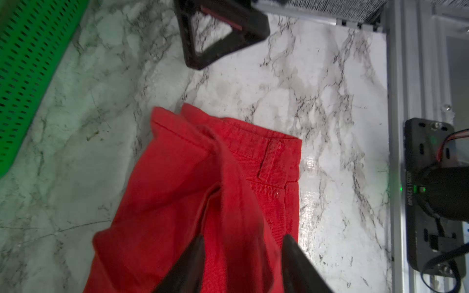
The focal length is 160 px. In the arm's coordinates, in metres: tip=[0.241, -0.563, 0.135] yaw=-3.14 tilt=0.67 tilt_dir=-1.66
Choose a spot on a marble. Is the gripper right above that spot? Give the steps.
Marble: pixel (303, 84)
Where the gripper would land: (232, 211)
Error right in the image ≈ 0.104 m
Error up in the image ≈ 0.168 m
Image right, in the arm's axes = (cos(yaw), sin(yaw)) = (cos(-3.14), sin(-3.14)) = (-1.000, -0.002)
Image up, in the arm's axes = (-sin(yaw), cos(yaw)) = (0.002, -1.000)
Move = error right × image right + error up × image up = 0.104 × (-1.000, -0.002) + 0.168 × (0.002, -1.000) = (-0.104, -0.168) m
Target = tip + move = (0.241, -0.563) + (-0.104, -0.168) = (0.137, -0.731) m
Length of the move = √((-0.104)² + (-0.168)²) = 0.198 m
Lined up (within 0.02 m)? 0.198 ≥ 0.02, so no
